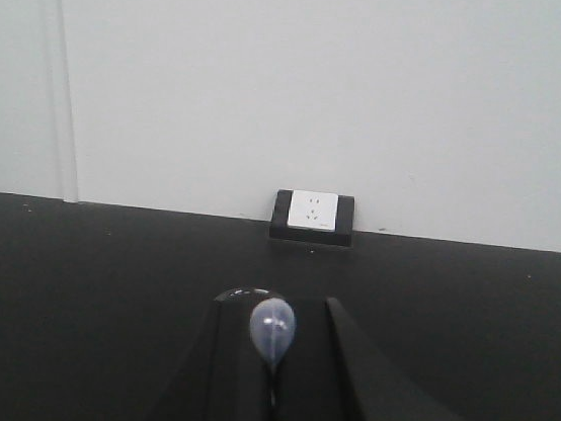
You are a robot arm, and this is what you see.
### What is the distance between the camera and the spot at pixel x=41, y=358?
About 53.7 centimeters from the camera.

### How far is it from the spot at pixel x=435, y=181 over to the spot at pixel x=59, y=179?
Roughly 74.4 centimeters in a straight line.

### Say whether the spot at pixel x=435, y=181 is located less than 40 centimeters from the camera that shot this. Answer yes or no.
no

